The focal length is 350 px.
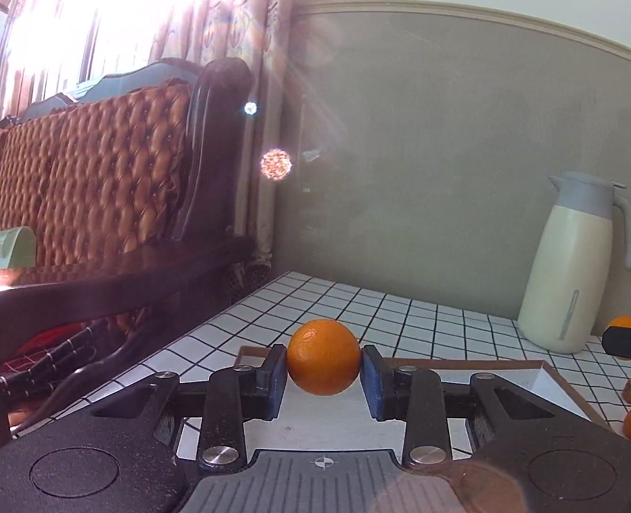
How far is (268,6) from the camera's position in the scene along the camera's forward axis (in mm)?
582

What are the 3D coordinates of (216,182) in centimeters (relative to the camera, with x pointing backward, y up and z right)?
(-60.4, 13.2, -17.6)

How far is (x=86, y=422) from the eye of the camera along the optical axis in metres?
0.06

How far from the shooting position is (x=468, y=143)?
0.56m

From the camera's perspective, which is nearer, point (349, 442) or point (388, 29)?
point (349, 442)

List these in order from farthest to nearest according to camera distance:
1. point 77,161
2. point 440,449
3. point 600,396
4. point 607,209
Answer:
point 77,161
point 607,209
point 600,396
point 440,449

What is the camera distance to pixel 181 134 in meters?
0.55

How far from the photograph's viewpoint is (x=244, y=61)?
581 mm

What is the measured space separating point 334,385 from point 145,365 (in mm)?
278

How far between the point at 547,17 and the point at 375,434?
2.454ft

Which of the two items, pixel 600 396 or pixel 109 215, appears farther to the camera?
pixel 109 215

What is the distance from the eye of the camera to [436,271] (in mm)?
624

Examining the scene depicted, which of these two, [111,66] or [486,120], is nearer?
[486,120]

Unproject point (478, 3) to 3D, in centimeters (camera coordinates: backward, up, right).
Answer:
(-49.6, 49.0, 30.6)

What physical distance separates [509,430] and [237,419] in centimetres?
6.2

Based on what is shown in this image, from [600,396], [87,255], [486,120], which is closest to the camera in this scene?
[600,396]

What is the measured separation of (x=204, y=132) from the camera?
1.785 ft

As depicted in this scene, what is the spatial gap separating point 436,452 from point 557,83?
0.68 metres

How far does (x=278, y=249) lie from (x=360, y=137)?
0.28 meters

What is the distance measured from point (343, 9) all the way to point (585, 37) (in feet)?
1.59

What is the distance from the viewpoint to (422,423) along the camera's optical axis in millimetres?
72

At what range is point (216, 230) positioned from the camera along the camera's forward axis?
631 millimetres

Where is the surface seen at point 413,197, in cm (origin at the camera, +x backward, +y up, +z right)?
(-61.7, 10.7, 17.6)
